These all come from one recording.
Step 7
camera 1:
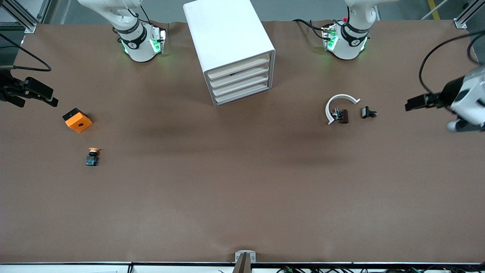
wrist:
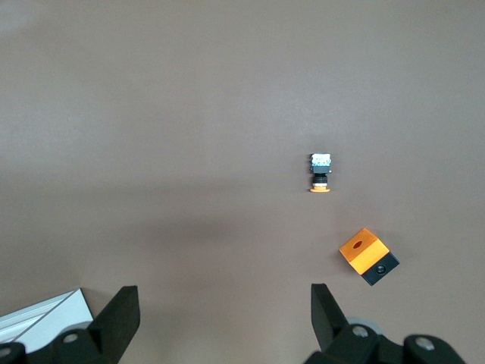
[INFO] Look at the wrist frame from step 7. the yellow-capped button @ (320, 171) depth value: 0.575 metres
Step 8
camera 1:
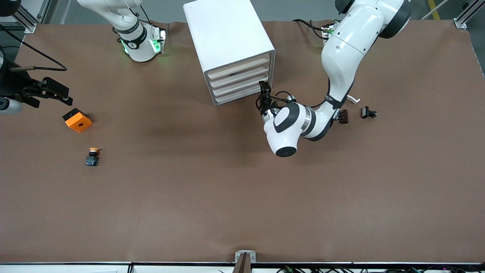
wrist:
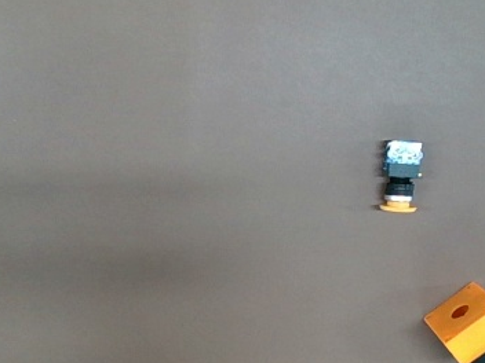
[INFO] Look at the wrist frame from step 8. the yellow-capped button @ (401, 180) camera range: 0.577 metres
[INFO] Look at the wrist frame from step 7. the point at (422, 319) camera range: 0.637 metres
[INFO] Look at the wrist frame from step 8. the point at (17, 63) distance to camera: 0.595 metres
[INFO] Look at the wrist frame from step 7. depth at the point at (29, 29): 0.595 metres
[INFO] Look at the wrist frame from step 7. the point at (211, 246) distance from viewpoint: 0.639 metres
